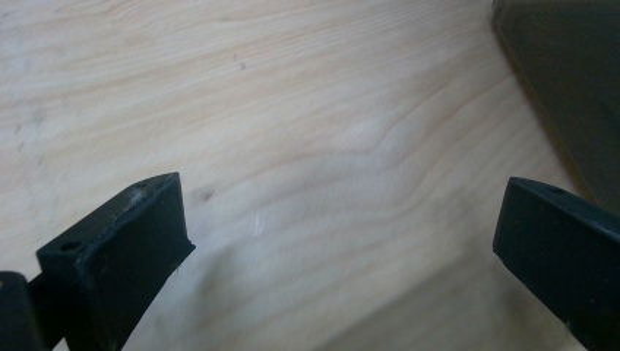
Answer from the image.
Which is further into the scene, the spot at (125, 59) or the spot at (402, 334)? Tell me briefly. Answer: That's the spot at (125, 59).
How far away from the viewer does the spot at (228, 329) sit? Tell me briefly. Answer: Roughly 9.9cm.
Of the two, the spot at (429, 285) and the spot at (437, 104), which one is farther back? Tell me briefly. Answer: The spot at (437, 104) is further away.
How far does the camera sit from the spot at (290, 316)? Tell me briefly. Answer: 10.1cm from the camera.
